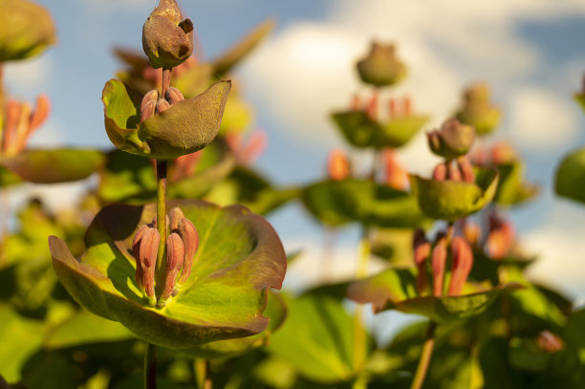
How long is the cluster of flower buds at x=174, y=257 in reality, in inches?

Best guess, 1.0 in.

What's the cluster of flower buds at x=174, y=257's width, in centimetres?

Somewhere near 1.7 cm.

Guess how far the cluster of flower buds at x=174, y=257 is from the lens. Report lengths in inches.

Roughly 10.5 in.

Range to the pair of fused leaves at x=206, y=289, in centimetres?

Looks like 27.9 cm.

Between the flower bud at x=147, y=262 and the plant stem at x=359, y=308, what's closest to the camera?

The flower bud, I think.

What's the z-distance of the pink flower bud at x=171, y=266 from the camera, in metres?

Roughly 0.267 m.

